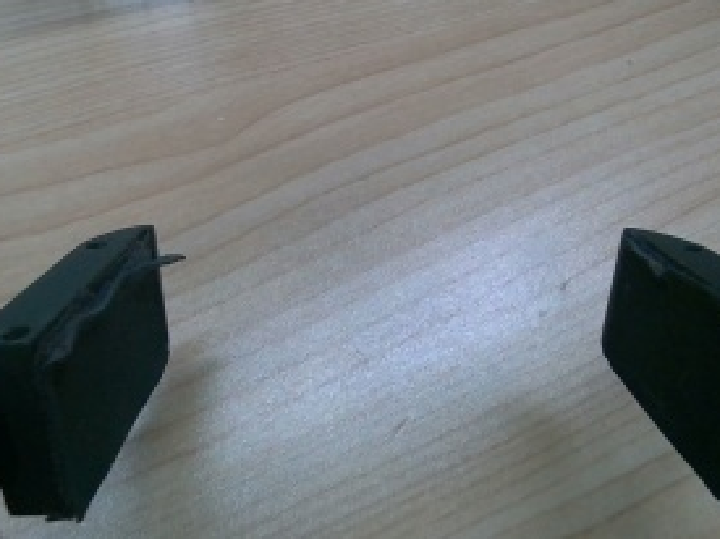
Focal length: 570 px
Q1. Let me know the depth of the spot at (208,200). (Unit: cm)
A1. 13.3 cm

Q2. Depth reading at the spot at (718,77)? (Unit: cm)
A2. 17.1 cm

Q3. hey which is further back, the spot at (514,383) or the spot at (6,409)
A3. the spot at (514,383)

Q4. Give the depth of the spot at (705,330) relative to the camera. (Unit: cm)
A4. 7.8 cm

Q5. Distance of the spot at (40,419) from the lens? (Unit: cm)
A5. 6.5 cm

